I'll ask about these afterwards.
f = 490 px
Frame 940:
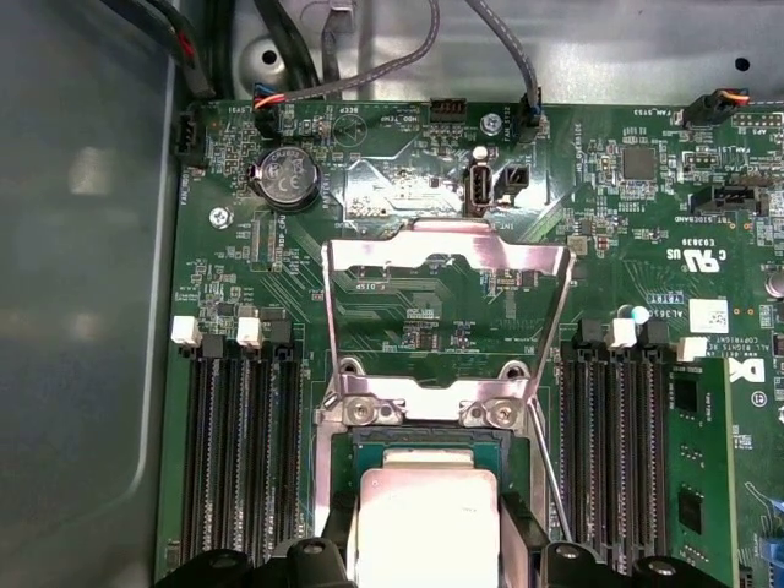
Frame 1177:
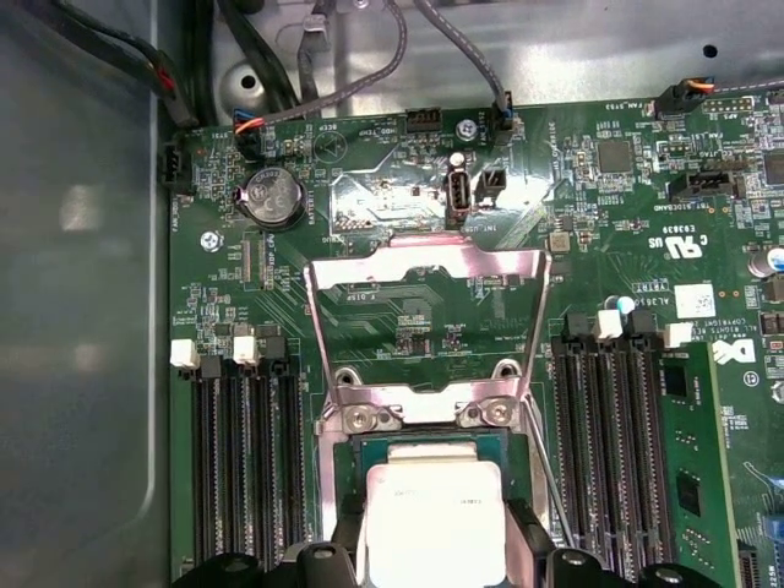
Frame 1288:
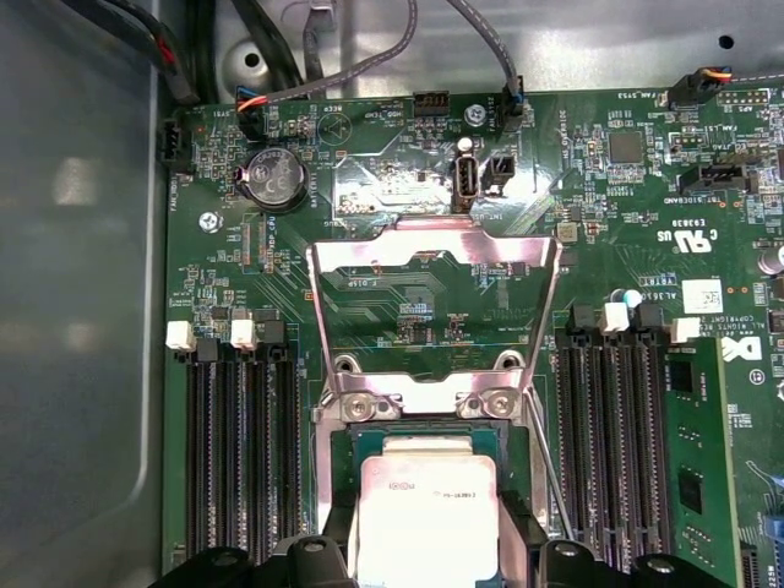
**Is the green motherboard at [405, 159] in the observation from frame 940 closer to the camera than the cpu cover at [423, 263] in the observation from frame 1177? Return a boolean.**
false

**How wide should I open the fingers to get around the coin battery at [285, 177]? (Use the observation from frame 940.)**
23mm

